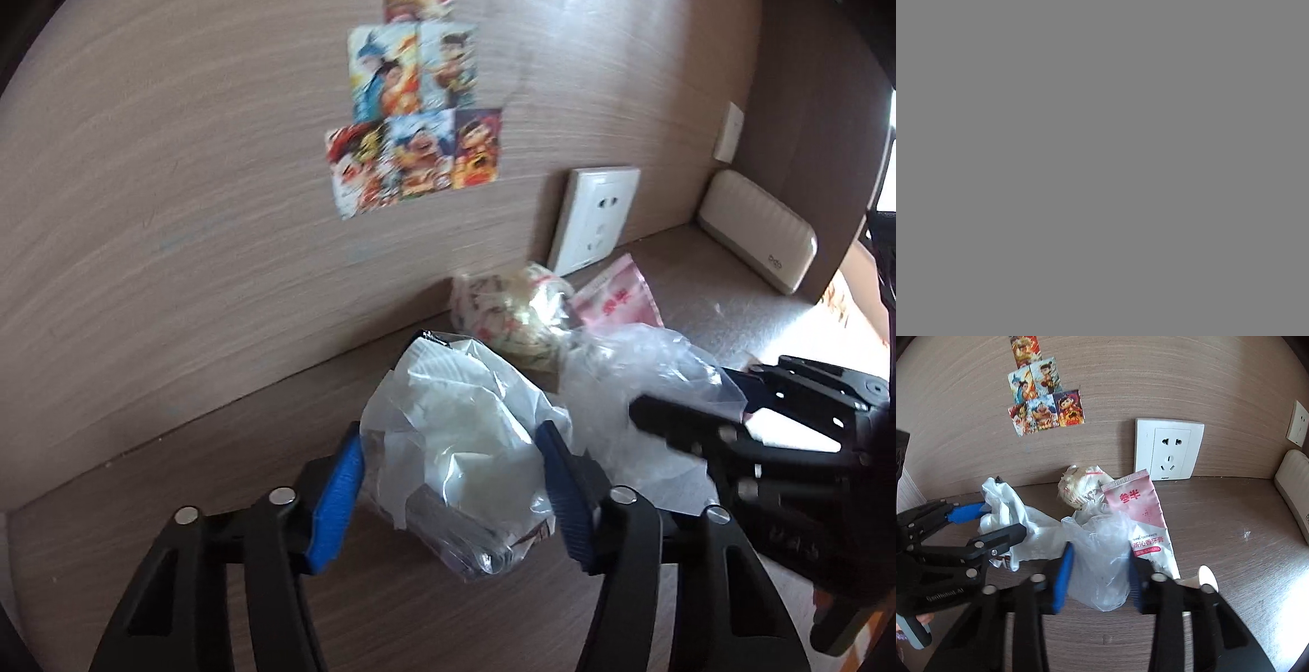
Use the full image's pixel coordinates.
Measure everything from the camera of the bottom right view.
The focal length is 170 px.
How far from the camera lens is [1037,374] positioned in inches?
4.71

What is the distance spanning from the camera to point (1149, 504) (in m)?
0.144

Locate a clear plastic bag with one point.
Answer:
[1101,553]

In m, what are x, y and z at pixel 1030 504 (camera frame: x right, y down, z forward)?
(-0.095, 0.000, 0.205)

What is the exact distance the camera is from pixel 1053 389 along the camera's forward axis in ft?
0.443

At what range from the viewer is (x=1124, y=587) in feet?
0.345

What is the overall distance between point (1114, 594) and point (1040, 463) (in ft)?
0.587

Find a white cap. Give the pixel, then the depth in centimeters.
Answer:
(1205, 576), 8.4 centimeters

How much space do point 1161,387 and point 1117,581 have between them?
182 mm

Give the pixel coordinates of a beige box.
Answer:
(1296, 494)

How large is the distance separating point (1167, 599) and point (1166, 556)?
8.0 cm

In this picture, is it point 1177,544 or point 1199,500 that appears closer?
point 1177,544

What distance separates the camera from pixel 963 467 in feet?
0.642

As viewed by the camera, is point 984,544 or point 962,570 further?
point 984,544

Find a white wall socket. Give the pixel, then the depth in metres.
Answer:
[1169, 448], 0.176 metres

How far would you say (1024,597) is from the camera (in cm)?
5.9

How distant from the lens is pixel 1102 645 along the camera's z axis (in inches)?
3.66

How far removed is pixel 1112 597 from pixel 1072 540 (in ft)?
0.165

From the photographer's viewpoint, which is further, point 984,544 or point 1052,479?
point 1052,479

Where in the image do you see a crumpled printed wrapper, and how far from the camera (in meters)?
[1079, 489], 0.164 meters

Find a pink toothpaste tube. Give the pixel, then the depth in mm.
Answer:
(1140, 515), 149 mm

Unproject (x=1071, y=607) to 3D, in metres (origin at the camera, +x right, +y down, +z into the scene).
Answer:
(-0.026, 0.086, 0.117)

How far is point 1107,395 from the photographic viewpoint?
143mm
